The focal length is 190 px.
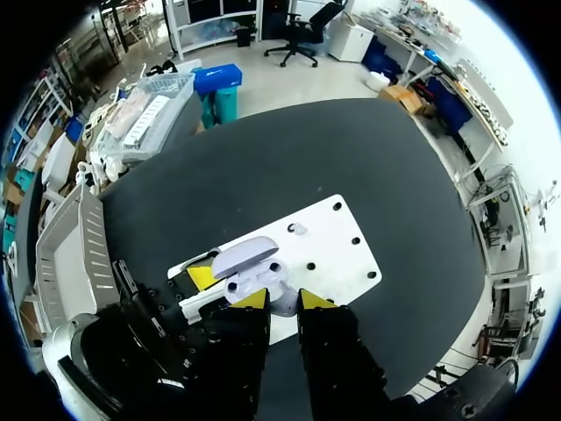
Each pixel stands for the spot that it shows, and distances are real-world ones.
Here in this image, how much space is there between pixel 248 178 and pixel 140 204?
20.9cm

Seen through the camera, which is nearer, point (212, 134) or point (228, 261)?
point (228, 261)

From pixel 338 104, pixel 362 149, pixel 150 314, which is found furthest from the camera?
pixel 338 104

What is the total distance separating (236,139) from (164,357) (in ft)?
1.114

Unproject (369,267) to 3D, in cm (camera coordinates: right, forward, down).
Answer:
(13.3, 26.1, 7.3)

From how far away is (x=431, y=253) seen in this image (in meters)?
0.289

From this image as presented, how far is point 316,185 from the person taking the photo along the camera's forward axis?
0.300 meters

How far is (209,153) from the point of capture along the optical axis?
0.300 m

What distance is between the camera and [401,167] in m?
0.335

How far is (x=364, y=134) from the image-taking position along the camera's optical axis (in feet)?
1.143

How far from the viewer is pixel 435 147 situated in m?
1.436

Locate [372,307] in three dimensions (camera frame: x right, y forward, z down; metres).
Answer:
(0.144, 0.253, 0.142)

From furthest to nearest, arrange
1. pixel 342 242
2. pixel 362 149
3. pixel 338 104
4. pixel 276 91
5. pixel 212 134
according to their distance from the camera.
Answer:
1. pixel 276 91
2. pixel 338 104
3. pixel 362 149
4. pixel 212 134
5. pixel 342 242

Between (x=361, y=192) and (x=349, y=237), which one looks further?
(x=361, y=192)

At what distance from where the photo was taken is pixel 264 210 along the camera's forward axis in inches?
11.00

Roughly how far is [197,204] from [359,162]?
0.301 metres

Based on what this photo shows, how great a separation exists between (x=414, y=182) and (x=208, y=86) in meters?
1.190

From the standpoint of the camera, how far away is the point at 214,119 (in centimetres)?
116.3

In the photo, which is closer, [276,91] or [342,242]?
[342,242]

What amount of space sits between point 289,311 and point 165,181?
305mm

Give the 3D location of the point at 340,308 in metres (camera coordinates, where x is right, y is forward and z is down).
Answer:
(0.029, 0.086, 0.046)

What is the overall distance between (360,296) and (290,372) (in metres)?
0.164

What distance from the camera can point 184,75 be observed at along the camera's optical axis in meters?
0.424
